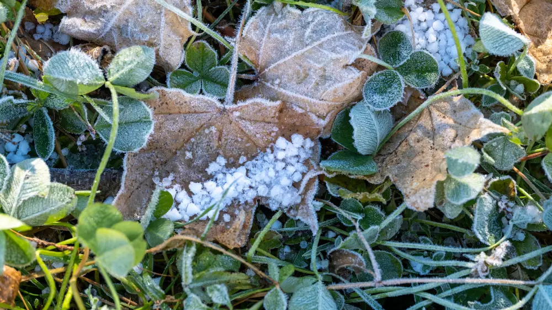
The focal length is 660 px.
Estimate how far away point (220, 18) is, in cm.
27.7
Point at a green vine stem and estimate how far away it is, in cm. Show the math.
Position in the image: (446, 95)
Opposite edges: (377, 147), (500, 95)
Size in the image = sqrt((500 - 377)^2 + (147 - 95)^2) = 134 px
Real size ≈ 4.8 cm
Depth = focal length * real size / size in the image = 660 * 4.8 / 134 = 23.6 cm
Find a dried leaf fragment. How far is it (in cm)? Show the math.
Position in the image: (209, 140)
Opposite edges: (125, 162), (317, 137)
Size in the image = sqrt((317 - 125)^2 + (162 - 137)^2) = 194 px
Real size ≈ 7.5 cm
Depth = focal length * real size / size in the image = 660 * 7.5 / 194 = 25.5 cm
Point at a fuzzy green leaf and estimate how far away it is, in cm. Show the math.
Position in the image: (43, 133)
Opposite edges: (41, 108), (45, 159)
Size in the image = sqrt((45 - 41)^2 + (159 - 108)^2) = 51 px
Real size ≈ 2.0 cm
Depth = focal length * real size / size in the image = 660 * 2.0 / 51 = 25.9 cm
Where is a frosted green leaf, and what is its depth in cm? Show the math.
Position in the image: (47, 206)
Opposite edges: (17, 218), (74, 194)
Size in the image = sqrt((74 - 17)^2 + (218 - 194)^2) = 62 px
Real size ≈ 2.2 cm
Depth = focal length * real size / size in the image = 660 * 2.2 / 62 = 23.4 cm
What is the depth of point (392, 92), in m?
0.252
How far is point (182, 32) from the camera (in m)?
0.262
